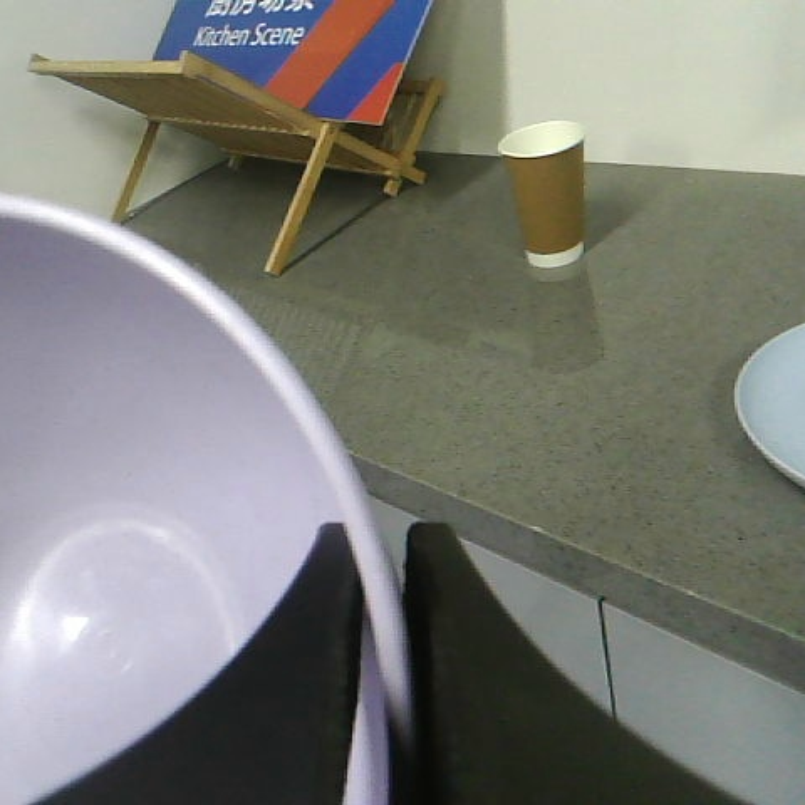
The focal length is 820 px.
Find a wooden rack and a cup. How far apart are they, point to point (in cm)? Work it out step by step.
Wooden rack: at (238, 109), depth ≈ 102.7 cm
Cup: at (549, 192), depth ≈ 83.7 cm
Difference in the image plane ≈ 37.7 cm
Depth difference = 102.7 - 83.7 = 19.0 cm
Straight-line distance = √(difference in the image plane² + depth difference²) = √(37.7² + 19.0²) = 42.2 cm
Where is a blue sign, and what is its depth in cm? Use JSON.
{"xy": [299, 32], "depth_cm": 110.7}
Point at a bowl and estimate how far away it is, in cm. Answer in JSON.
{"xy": [56, 535], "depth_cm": 16.4}
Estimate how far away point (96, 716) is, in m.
0.153
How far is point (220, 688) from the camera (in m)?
0.074
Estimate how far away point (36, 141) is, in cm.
126.7
